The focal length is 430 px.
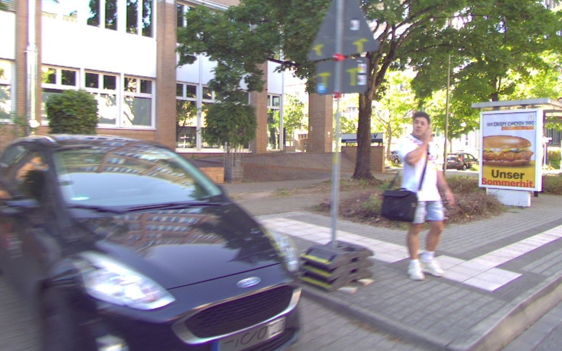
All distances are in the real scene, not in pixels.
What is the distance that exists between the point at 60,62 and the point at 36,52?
3.69 ft

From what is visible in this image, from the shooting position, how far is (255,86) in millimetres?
12963

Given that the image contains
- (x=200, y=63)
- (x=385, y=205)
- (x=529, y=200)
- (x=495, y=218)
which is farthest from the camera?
(x=200, y=63)

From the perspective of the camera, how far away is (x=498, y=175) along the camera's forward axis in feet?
36.3

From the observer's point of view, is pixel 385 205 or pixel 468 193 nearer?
pixel 385 205

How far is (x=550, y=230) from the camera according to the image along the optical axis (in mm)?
7645

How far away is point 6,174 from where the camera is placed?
12.4 feet

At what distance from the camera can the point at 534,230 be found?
24.8ft

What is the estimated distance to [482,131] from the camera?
11068 mm

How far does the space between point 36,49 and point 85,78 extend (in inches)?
169

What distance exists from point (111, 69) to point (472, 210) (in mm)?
13736

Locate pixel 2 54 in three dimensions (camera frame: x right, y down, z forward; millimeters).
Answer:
(-9525, -3980, 13596)

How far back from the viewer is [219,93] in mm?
13030

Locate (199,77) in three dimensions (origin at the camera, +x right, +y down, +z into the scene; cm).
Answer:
(-379, -442, 1938)

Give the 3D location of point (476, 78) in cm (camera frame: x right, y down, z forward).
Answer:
(866, -420, 1968)

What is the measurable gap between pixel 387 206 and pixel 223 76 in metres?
9.21

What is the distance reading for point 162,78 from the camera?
690 inches

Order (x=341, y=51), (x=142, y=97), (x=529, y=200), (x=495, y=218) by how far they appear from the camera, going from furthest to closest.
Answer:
(x=142, y=97), (x=529, y=200), (x=495, y=218), (x=341, y=51)

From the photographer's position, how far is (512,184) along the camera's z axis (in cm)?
1084

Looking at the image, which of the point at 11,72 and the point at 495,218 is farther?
the point at 11,72

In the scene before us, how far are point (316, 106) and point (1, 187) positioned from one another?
909 inches

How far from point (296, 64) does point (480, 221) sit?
30.8ft
